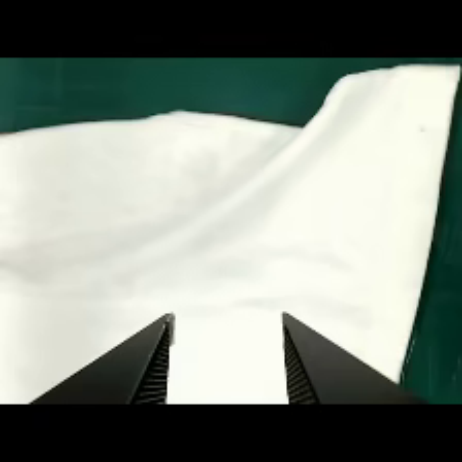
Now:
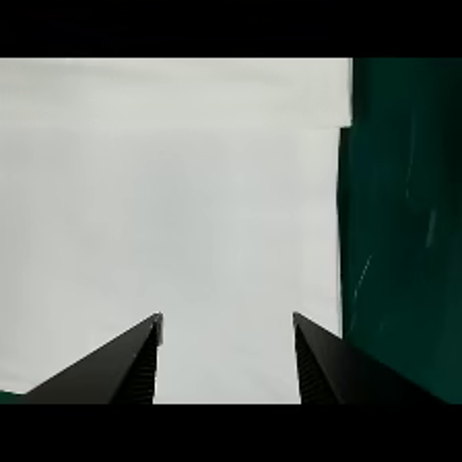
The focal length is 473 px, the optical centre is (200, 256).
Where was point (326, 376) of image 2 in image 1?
on the gripper
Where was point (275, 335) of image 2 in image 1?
out of view
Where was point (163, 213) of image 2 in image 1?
out of view
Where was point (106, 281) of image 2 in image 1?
out of view
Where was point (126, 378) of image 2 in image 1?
on the gripper
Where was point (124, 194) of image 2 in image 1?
out of view
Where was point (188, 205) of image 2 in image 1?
out of view
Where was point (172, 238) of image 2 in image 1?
out of view
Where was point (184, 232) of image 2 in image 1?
out of view
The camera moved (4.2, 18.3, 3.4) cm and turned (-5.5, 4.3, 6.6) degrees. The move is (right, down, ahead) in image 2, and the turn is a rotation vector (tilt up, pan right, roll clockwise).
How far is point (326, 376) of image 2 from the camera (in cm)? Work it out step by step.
In image 1: it moves with the camera, so can't triangulate
Depth ≈ 12.5 cm
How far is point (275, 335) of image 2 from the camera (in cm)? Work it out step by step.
In image 1: out of view, so can't triangulate
Depth ≈ 33.4 cm
